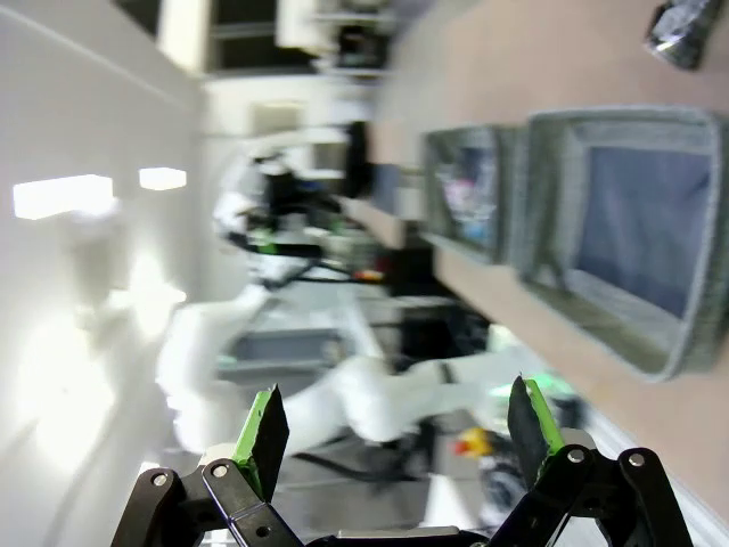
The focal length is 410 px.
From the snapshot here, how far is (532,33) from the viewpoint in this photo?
0.519 meters

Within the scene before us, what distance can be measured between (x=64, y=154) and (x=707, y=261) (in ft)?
8.940

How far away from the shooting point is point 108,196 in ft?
8.425

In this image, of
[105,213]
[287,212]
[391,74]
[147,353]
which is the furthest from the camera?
[391,74]

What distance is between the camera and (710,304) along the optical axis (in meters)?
0.245

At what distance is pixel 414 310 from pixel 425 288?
1.008 m

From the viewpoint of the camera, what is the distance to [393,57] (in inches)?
163.46

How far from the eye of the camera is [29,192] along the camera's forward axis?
161.9cm

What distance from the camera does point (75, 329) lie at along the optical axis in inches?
82.47

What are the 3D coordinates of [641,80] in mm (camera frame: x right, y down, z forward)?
(297, -214, 336)

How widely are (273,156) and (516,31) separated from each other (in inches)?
17.40

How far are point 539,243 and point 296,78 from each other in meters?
5.187

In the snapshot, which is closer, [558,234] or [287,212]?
[558,234]

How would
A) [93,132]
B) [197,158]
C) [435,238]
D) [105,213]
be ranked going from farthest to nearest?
[197,158] > [105,213] > [93,132] > [435,238]

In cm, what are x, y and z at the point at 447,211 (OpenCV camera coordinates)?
(17.5, -14.5, 83.9)

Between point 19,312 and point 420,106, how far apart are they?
3347 mm

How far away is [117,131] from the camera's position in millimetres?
2628

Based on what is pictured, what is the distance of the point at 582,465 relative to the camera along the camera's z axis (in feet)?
0.289

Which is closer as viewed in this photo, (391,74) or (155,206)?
(155,206)

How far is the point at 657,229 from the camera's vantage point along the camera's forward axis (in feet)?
1.135

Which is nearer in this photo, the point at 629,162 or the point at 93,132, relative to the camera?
the point at 629,162

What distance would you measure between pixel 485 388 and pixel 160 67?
391.1 cm

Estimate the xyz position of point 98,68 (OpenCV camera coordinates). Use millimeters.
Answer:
(-1768, -1435, 2161)
